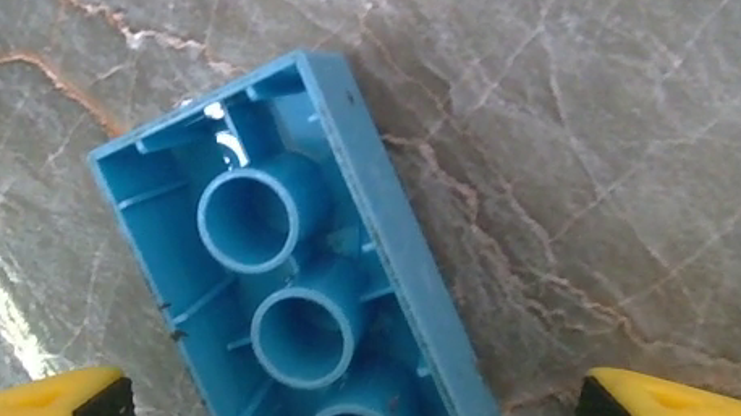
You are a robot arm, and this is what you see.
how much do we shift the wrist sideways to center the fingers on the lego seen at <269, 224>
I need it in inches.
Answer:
left 0.5
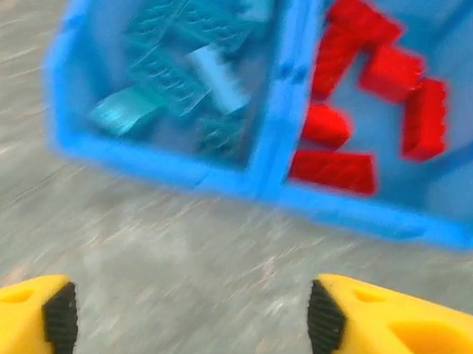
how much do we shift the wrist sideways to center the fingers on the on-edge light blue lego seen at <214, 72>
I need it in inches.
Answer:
right 0.7
